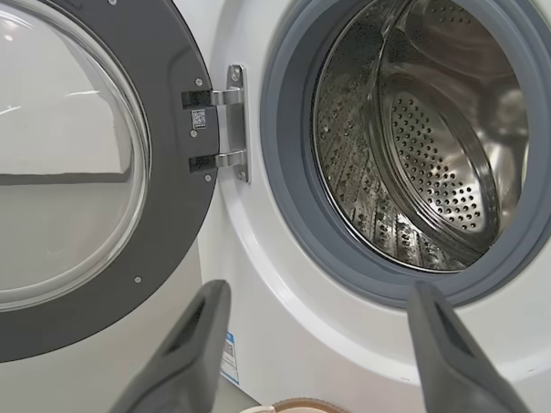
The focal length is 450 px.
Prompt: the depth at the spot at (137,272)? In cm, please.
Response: around 54.6 centimeters

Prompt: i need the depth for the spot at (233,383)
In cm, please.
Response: around 74.5 centimeters

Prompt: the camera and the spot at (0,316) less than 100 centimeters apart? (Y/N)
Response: Y

